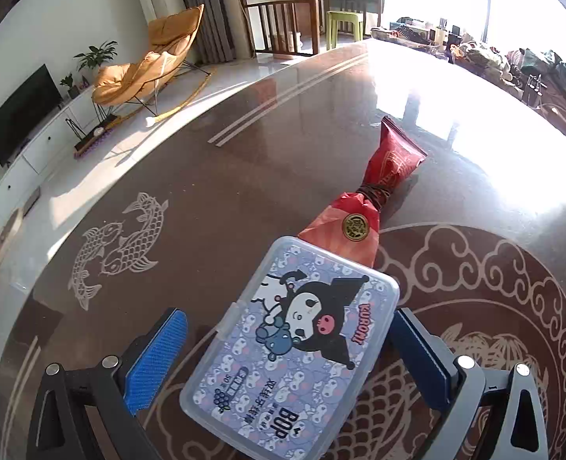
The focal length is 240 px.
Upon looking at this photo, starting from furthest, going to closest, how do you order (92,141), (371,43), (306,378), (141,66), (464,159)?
(92,141), (141,66), (371,43), (464,159), (306,378)

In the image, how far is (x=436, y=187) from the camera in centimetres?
16.6

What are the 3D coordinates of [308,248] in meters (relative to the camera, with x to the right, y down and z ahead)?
(0.012, 0.008, 0.111)

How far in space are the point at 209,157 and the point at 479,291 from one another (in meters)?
0.24

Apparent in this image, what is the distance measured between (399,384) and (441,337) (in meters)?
0.04

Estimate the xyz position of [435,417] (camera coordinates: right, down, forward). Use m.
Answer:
(0.084, 0.102, 0.081)

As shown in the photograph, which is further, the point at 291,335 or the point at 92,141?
the point at 92,141

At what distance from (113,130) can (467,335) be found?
85.66 inches

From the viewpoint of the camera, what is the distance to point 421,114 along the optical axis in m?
0.23

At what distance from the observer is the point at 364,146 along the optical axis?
197 millimetres

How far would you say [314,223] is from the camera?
0.14 meters

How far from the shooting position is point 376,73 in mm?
297

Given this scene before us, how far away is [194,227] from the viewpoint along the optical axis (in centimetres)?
16.8

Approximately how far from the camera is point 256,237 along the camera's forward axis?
15.8 cm

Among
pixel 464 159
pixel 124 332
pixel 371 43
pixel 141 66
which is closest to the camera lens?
pixel 124 332

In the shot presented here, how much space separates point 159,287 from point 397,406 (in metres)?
0.16

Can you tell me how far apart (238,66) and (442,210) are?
2.23m

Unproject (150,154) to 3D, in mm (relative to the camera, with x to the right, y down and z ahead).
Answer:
(-148, -86, 233)

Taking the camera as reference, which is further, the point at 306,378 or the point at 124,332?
the point at 124,332

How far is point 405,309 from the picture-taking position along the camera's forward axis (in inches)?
3.88

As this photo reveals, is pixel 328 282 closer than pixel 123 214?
Yes

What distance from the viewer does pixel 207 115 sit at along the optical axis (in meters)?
0.26

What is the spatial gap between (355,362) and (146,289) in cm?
14.0
